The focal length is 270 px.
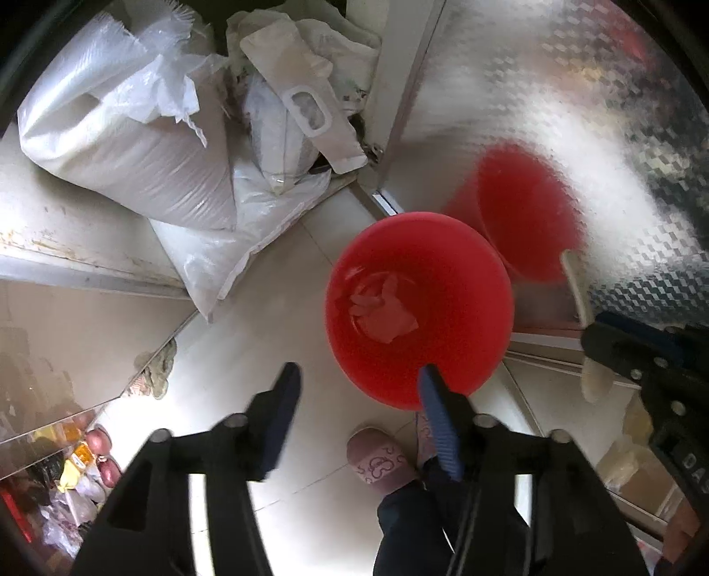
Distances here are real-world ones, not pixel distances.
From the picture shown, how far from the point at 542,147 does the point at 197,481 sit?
0.860 m

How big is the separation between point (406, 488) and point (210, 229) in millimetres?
575

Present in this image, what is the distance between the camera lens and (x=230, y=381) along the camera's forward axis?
1.647ft

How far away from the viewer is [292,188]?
378mm

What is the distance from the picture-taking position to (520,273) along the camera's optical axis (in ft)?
0.915

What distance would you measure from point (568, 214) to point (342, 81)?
0.913 feet

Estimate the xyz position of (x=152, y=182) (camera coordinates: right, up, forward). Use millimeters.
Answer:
(-213, 118, 200)

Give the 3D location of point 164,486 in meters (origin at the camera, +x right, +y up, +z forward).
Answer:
(-0.053, -0.051, 0.045)

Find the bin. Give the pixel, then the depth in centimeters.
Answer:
(470, 284), 33.2 centimeters

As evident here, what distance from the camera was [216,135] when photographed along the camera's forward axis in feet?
0.800

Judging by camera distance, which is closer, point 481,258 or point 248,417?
point 248,417

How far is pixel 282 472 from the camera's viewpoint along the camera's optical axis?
1.624ft

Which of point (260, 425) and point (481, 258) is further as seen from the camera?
point (481, 258)

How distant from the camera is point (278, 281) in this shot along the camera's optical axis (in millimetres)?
523

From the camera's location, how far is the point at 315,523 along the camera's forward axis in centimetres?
48.8

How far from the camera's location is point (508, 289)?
0.268m

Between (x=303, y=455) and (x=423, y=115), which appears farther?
(x=303, y=455)

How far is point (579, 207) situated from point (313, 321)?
1.543ft
